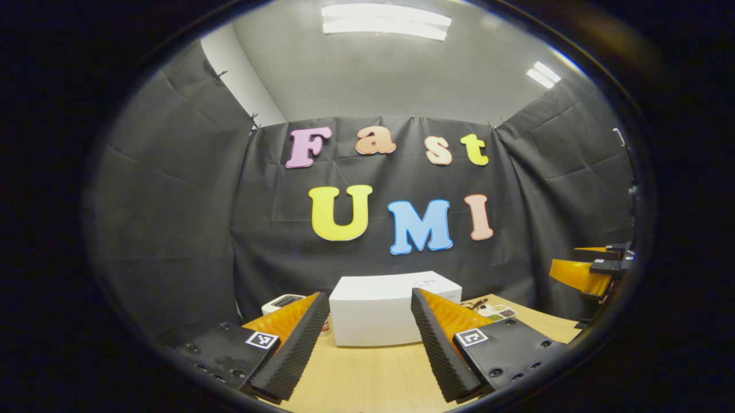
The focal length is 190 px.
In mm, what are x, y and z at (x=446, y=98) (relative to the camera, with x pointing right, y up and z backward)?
(1086, 1731, -1899)

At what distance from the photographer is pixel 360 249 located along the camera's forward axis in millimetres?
937

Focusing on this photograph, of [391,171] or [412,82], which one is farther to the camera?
[412,82]

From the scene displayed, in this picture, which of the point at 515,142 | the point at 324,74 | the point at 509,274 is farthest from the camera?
the point at 324,74

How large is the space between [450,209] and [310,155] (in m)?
0.962

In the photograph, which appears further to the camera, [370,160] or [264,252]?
[370,160]

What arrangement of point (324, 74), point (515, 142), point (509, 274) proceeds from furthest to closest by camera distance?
point (324, 74)
point (515, 142)
point (509, 274)

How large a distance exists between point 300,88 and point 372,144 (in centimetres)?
185.8

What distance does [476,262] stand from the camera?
91.8 centimetres

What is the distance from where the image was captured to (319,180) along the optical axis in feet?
3.416

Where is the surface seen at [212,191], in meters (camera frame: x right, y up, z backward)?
(-0.863, 0.120, -0.750)

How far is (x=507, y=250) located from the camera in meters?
0.922

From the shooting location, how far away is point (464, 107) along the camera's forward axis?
1.955 m

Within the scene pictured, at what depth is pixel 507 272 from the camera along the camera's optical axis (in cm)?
86.8

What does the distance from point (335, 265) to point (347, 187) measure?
1.605ft

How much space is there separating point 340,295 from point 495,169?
140.0 cm

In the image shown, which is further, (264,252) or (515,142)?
(515,142)

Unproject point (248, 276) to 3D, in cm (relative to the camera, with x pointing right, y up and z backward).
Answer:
(-67.8, -43.1, -83.0)

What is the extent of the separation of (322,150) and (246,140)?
0.624 m

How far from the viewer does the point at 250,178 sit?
99.0 centimetres

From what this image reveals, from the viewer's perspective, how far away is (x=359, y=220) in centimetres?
97.1

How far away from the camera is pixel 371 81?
182.5cm

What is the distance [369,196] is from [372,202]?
45 mm
